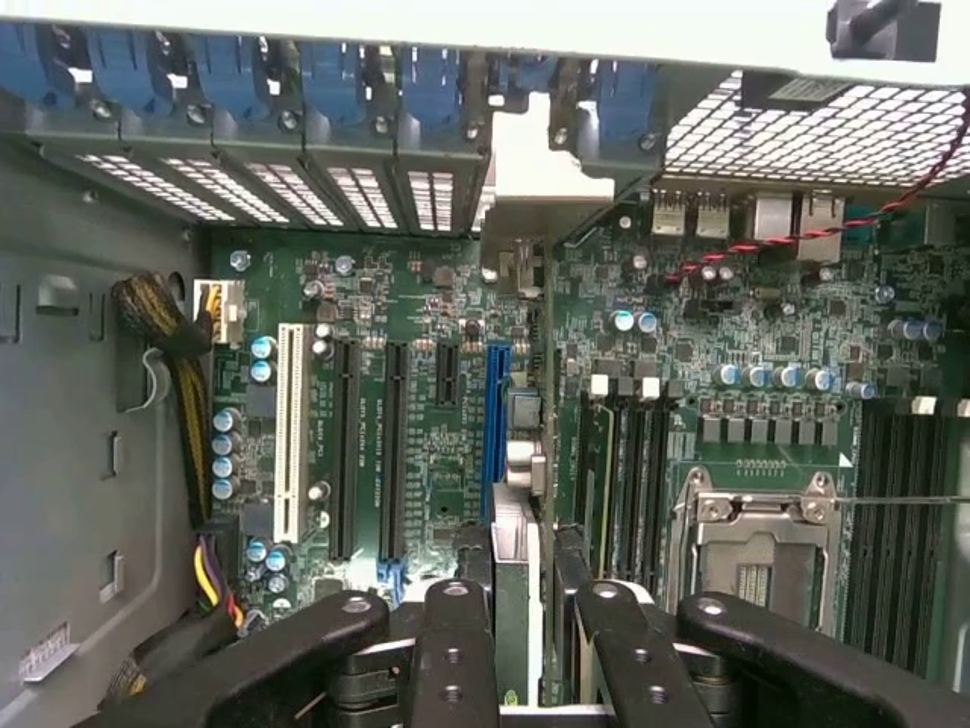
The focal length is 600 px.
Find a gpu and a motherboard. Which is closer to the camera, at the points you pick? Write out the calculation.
Gpu: pixel (517, 607), depth ~ 12.7 cm
Motherboard: pixel (455, 395), depth ~ 24.0 cm
Compare the depths: 12.7 < 24.0
Closer to the camera: gpu
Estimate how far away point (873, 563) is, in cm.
26.0
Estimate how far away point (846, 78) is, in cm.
9.9
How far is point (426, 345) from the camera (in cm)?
24.5
